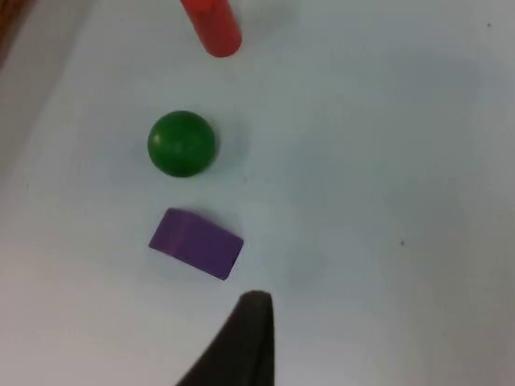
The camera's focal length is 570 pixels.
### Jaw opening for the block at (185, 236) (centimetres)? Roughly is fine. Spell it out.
three centimetres

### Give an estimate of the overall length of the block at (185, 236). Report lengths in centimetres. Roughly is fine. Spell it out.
six centimetres

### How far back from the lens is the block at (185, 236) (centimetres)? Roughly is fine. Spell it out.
thirty-six centimetres

